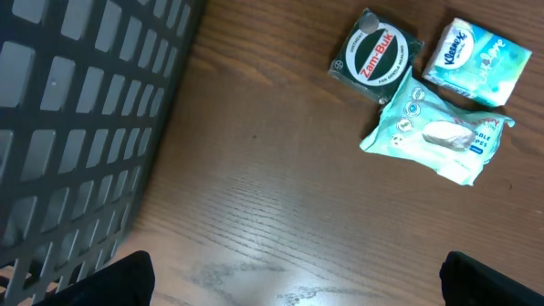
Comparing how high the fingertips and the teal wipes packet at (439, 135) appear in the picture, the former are lower.
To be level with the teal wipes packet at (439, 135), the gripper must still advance 0.184 m.
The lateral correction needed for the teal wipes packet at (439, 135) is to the right.
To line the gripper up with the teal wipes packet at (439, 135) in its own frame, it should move 0.133 m right and 0.022 m down.
